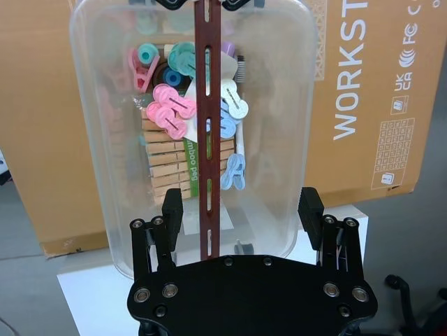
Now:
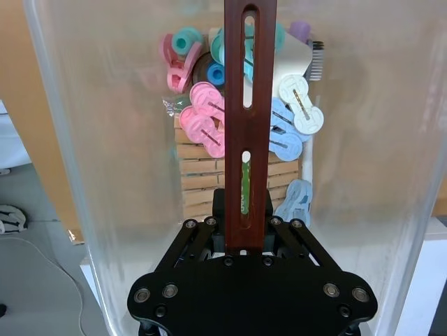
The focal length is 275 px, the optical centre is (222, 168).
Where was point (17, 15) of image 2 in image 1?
[15, 46]
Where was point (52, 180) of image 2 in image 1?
[31, 193]
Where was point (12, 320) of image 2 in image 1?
out of view
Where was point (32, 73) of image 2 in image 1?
[23, 94]
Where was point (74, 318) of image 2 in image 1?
out of view
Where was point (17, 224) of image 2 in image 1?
out of view
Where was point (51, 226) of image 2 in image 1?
out of view
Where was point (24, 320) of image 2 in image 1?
out of view
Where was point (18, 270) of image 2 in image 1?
out of view
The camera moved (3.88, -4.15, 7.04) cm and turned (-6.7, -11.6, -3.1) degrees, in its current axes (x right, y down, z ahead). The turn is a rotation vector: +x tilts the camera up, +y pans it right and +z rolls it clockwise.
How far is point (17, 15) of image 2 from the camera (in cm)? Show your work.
Match in image 1: (15, 46)
Lens distortion: small
Corrected for the turn = (15, 46) rotated by (6.7, 11.6, 3.1) degrees = (90, 14)
Shift in x = 90 - 17 = 73 px
Pixels from centre = 90 - 222 = -132 px
Depth = (focal length × move right - pixels from centre × move ahead) / shift = (275 × 3.88 - (-132) × 7.04) / 73 = (1067 - (-929.28)) / 73 = 1996.28 / 73 = 27.3 cm
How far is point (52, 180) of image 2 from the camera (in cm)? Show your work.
Match in image 1: (31, 193)
Lens distortion: small
Corrected for the turn = (31, 193) rotated by (6.7, 11.6, 3.1) degrees = (104, 152)
Shift in x = 104 - 52 = 52 px
Pixels from centre = 104 - 222 = -118 px
Depth = (focal length × move right - pixels from centre × move ahead) / shift = (275 × 3.88 - (-118) × 7.04) / 52 = (1067 - (-830.72)) / 52 = 1897.72 / 52 = 36.5 cm
